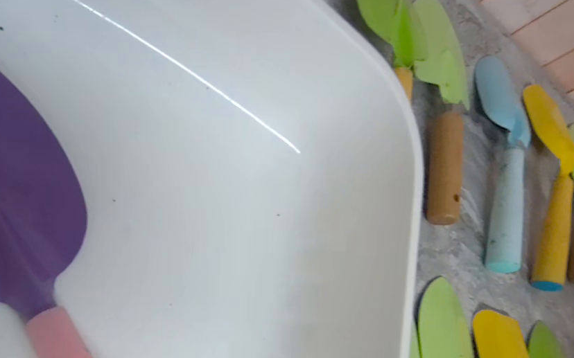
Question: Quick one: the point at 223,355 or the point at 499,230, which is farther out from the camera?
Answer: That's the point at 499,230.

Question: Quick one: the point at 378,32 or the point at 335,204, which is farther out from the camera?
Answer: That's the point at 378,32.

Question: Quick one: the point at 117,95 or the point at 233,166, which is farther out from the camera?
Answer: That's the point at 233,166.

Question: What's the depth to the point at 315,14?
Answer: Depth: 22.8 cm.

